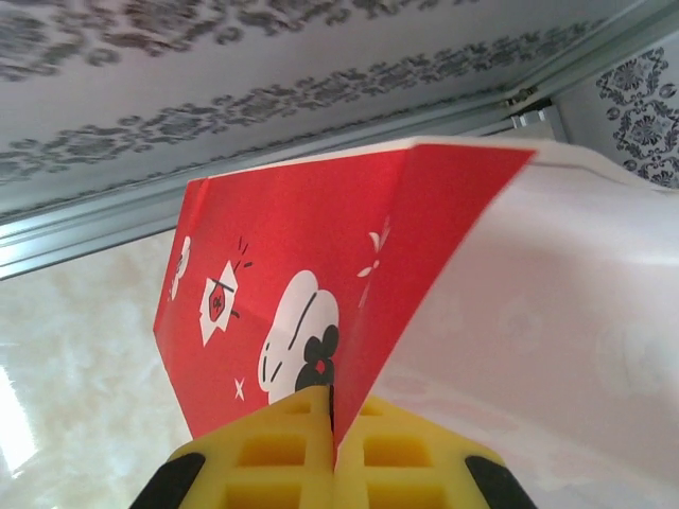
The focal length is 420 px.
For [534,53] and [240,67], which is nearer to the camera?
[240,67]

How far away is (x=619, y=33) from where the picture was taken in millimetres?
396

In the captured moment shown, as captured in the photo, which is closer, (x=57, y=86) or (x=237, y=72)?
(x=57, y=86)

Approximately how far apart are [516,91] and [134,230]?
45.4 cm

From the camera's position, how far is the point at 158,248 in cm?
35.0

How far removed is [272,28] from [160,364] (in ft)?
0.884

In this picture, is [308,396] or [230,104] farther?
[230,104]

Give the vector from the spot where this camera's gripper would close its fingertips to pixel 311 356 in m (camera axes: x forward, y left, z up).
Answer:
(0.015, 0.006, 0.009)

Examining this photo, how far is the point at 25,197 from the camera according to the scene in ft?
1.070

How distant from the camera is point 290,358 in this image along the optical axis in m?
0.118

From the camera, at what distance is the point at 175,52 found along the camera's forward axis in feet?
0.666

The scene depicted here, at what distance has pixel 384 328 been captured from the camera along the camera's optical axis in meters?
0.072

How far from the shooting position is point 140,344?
341mm

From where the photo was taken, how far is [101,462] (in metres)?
0.328

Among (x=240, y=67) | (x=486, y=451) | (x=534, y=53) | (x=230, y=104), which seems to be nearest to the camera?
(x=486, y=451)

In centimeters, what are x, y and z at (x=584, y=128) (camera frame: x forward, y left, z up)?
(48.4, -29.5, 15.2)

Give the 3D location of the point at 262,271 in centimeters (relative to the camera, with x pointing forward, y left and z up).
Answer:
(14.5, 2.4, -0.5)

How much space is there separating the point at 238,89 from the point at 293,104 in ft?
0.225

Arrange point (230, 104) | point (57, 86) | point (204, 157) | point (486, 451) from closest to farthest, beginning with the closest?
point (486, 451) → point (57, 86) → point (230, 104) → point (204, 157)

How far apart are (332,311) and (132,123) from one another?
0.227 m

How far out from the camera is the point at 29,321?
1.050 feet

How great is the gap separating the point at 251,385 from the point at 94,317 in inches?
10.06

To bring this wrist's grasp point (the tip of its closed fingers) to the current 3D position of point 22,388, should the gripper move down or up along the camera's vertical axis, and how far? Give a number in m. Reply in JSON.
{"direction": "down", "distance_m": 0.066}

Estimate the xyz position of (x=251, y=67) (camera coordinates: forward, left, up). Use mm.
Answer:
(245, 48, 113)

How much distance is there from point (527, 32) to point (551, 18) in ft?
0.061

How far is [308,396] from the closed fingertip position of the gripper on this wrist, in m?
0.012

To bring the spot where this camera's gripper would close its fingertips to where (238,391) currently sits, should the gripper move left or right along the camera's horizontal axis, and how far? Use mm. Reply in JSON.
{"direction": "left", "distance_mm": 34}
